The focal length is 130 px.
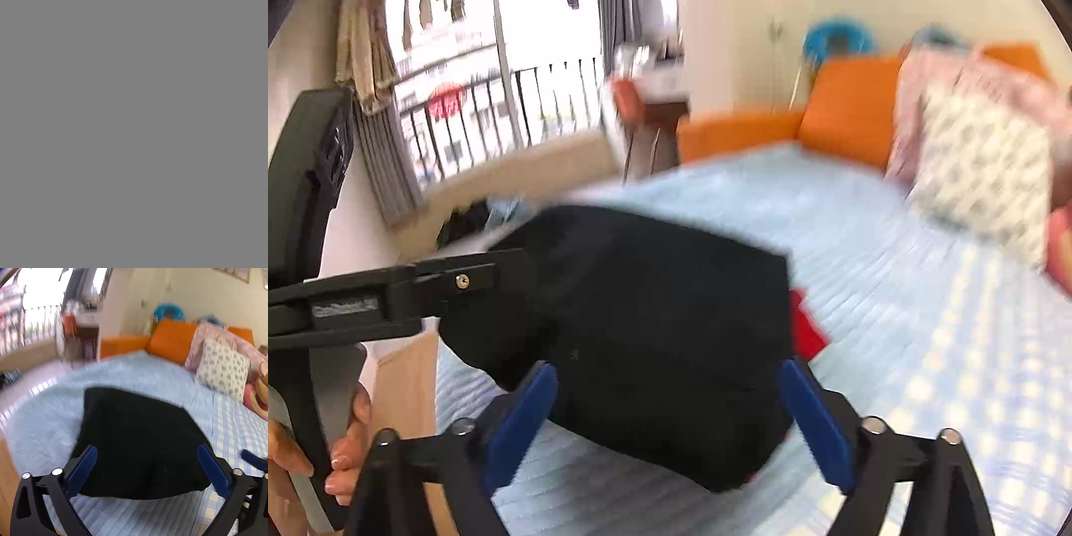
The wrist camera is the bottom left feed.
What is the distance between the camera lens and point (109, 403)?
0.657 feet

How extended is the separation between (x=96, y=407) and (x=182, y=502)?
27.5cm

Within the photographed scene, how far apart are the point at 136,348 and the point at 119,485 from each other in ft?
3.145

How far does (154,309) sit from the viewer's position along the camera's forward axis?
3.714ft

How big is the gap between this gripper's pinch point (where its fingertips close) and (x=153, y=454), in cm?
4.9

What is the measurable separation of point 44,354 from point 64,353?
1.340 ft

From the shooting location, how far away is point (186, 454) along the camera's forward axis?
0.602 feet

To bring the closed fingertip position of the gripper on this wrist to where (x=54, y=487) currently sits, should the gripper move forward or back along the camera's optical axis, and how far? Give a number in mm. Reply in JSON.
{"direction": "back", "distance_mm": 79}

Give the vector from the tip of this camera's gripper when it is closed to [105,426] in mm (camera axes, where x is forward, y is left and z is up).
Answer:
(37, 50, 10)

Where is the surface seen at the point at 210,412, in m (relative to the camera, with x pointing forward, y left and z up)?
(0.506, -0.348, -0.043)

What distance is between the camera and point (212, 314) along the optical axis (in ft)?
2.889

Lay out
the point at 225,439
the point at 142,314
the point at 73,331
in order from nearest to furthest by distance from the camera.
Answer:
the point at 225,439 → the point at 142,314 → the point at 73,331

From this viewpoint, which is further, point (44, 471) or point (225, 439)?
point (225, 439)

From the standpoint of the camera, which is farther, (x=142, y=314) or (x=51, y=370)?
(x=51, y=370)

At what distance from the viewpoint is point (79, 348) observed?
1.749 meters

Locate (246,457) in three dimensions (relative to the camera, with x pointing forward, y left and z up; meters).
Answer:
(0.131, -0.184, -0.090)

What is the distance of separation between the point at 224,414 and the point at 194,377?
1.150 ft

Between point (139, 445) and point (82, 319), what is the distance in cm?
169.7

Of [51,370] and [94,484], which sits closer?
[94,484]

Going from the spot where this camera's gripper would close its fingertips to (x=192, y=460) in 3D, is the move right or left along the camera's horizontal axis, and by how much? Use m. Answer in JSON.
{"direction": "right", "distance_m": 0.084}

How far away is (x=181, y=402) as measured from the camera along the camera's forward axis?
0.527m

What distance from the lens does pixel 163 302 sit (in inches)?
42.00

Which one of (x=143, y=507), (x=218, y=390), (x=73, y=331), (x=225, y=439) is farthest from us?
(x=73, y=331)

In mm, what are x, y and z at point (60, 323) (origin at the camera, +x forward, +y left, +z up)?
(1508, 1215, 1263)

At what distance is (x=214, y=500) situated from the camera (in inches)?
7.79

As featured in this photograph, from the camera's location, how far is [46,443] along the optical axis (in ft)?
0.873

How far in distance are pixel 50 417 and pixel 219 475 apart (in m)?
0.423
